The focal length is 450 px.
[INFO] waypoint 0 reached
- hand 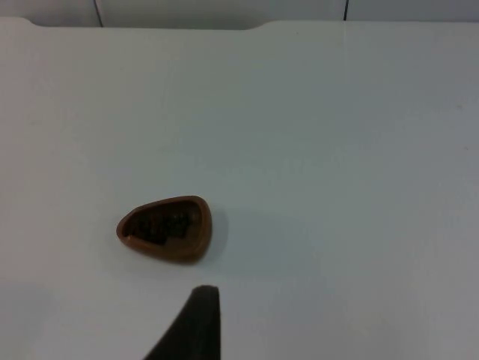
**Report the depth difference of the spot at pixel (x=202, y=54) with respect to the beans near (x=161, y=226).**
21.4 centimetres

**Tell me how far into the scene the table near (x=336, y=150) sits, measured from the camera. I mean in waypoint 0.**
54.3 centimetres

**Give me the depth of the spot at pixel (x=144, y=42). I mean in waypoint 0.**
70.8 centimetres

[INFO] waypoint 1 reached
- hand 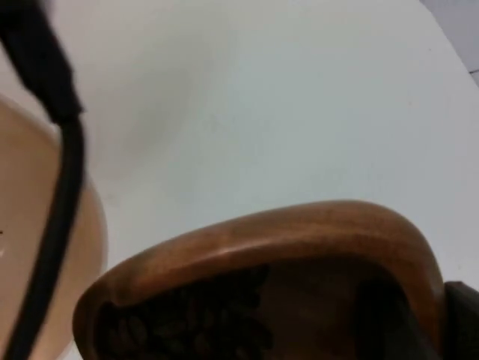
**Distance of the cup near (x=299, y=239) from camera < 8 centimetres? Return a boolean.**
False

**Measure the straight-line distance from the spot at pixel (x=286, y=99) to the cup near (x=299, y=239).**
33.7 centimetres

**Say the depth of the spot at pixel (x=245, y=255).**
10.3 centimetres

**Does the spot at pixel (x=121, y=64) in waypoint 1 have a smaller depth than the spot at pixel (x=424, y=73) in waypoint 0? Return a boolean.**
True

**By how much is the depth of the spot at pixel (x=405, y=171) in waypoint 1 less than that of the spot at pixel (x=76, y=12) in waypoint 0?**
23.3 centimetres

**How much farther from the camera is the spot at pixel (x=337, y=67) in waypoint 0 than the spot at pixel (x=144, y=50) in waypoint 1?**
29.8 centimetres

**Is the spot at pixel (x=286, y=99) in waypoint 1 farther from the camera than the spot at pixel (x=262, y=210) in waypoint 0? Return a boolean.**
False

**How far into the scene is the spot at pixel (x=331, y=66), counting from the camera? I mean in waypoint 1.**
45.4 centimetres

